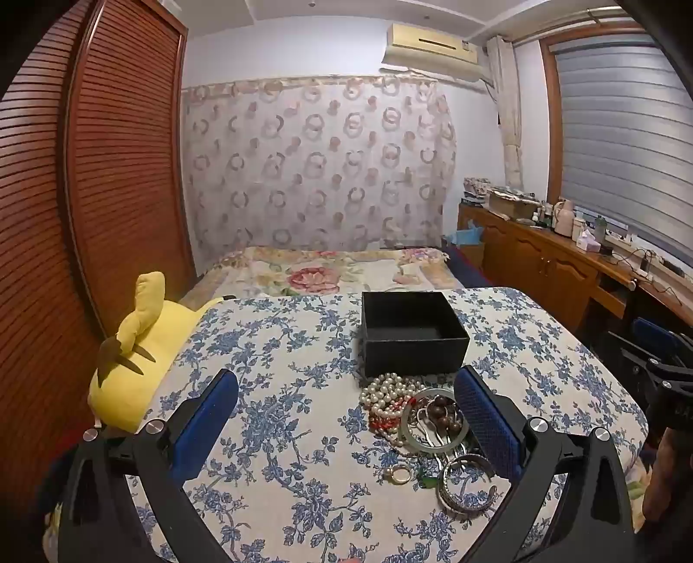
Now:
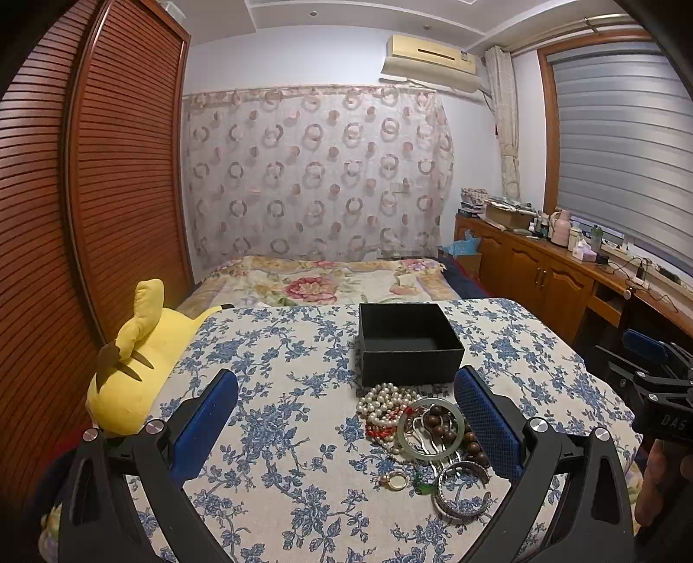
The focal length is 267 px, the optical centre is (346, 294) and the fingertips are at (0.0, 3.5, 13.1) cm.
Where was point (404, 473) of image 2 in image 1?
[408, 466]
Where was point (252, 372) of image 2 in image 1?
[253, 363]
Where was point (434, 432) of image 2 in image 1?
[439, 424]
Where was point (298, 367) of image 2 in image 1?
[299, 357]
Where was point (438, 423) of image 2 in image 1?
[443, 414]
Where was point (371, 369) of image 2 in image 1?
[374, 358]
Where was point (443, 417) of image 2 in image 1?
[448, 408]
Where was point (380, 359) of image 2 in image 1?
[383, 348]
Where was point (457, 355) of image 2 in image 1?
[462, 344]
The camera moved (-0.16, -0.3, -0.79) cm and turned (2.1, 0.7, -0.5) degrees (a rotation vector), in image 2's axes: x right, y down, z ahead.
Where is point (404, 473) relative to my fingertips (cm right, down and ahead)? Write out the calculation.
In image 1: (408, 466)
Lens distortion: too large to triangulate
Depth: about 21.2 cm
Right of the camera: about 5.7 cm
Down from the camera: about 17.3 cm
Offset = (right, down, depth) - fingertips = (5.7, 17.3, 21.2) - (0.0, 3.5, 13.1) = (5.7, 13.8, 8.1) cm
Would closing now pinch that exact spot? no
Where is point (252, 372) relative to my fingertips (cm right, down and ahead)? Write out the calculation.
In image 1: (253, 363)
Lens distortion: small
With the camera's turn undone = (253, 363) rotated by (-2.1, -0.7, 0.5) degrees = (248, 373)
Shift in x = 248 - 252 = -4 px, too small to triangulate
Depth: about 34.7 cm
Right of the camera: about -13.1 cm
Down from the camera: about 10.8 cm
Offset = (right, down, depth) - fingertips = (-13.1, 10.8, 34.7) - (0.0, 3.5, 13.1) = (-13.1, 7.3, 21.6) cm
Would closing now pinch that exact spot? no
